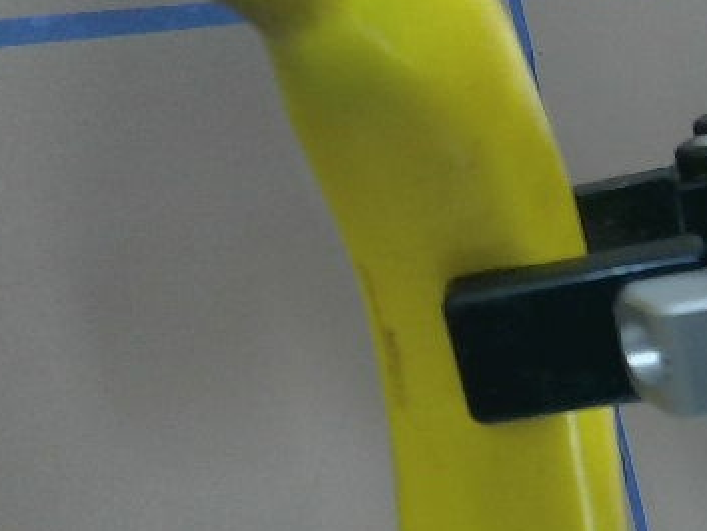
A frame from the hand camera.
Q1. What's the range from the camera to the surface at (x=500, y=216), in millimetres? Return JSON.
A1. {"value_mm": 130}

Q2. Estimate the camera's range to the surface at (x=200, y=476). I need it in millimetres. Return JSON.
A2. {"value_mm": 378}

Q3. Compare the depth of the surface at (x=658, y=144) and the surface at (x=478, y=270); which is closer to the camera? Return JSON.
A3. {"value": "surface at (x=478, y=270)"}

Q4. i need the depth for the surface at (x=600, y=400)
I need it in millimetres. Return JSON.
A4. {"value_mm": 125}

